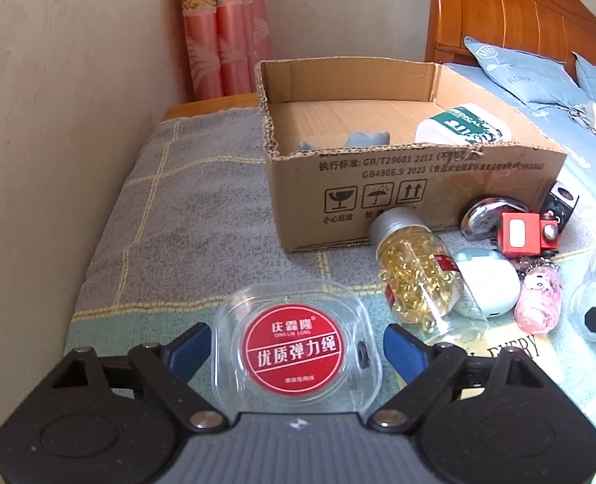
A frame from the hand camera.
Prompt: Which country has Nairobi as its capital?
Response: Kenya

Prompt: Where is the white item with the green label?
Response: In the open cardboard box

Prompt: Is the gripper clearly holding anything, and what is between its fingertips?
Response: It isn't clearly holding anything, but a clear plastic container with a round red label sits between its blue-tipped fingers.

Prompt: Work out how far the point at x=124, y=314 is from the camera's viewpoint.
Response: 18.1 cm

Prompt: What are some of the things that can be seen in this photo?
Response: Cardboard box, clear containers, pillows, a pink charm, a curtain and a gripper

